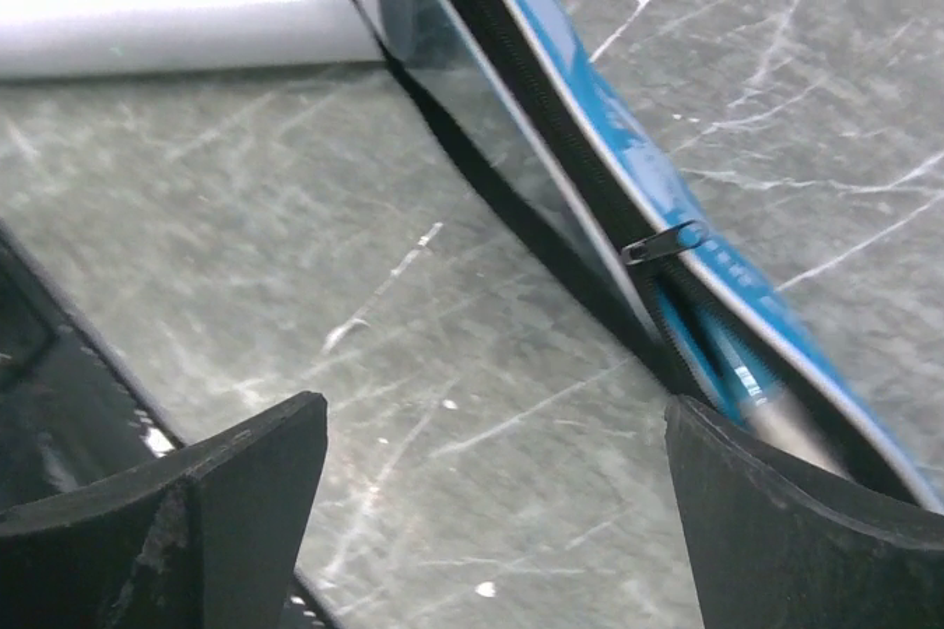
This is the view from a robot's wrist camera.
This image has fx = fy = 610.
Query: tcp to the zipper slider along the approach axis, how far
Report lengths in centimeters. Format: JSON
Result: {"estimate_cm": 7.0}
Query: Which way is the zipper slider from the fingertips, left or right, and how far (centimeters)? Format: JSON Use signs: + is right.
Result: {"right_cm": 5.9}
